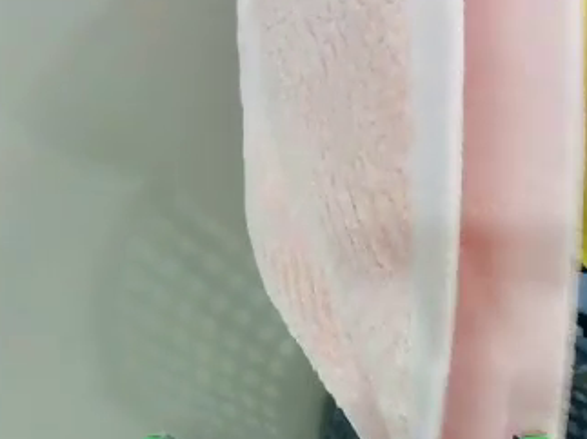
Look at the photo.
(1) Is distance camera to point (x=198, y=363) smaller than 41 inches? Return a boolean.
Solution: True
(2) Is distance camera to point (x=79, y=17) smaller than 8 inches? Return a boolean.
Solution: False
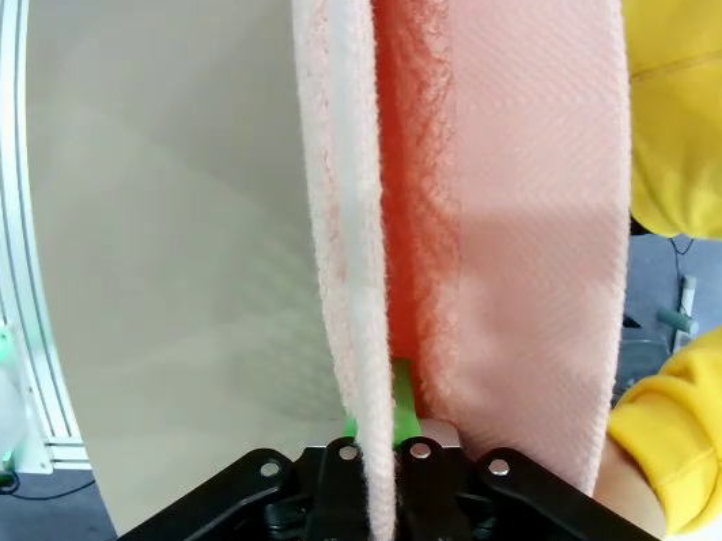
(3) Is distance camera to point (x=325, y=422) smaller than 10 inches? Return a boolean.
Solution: False
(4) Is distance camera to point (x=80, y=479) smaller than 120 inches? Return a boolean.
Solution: True
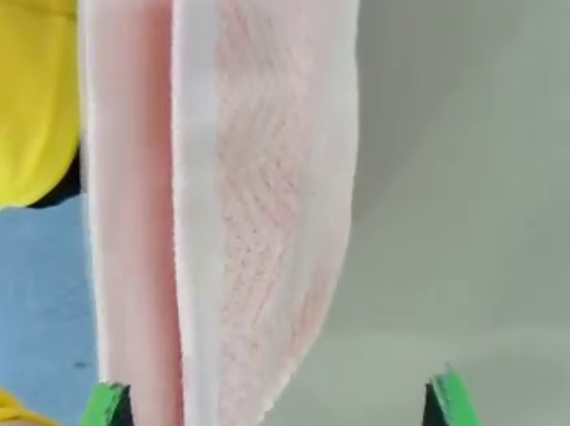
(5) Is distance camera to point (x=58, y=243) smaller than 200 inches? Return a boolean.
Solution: True
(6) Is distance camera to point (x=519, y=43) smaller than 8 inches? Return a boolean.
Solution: False
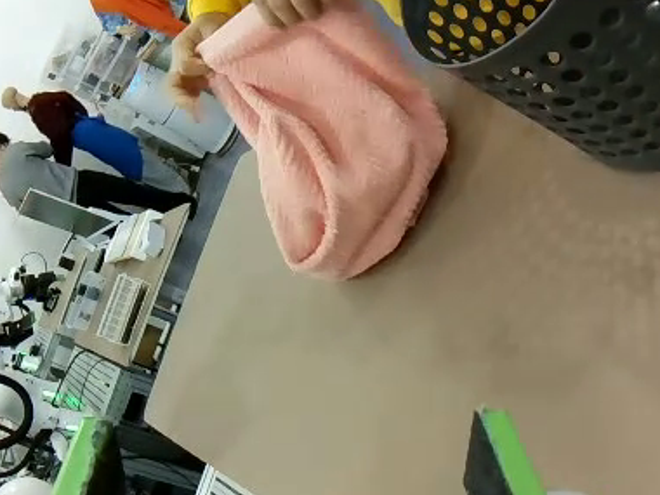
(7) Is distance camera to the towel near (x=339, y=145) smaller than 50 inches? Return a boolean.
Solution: True
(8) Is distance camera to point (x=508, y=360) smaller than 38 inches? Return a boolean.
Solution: True
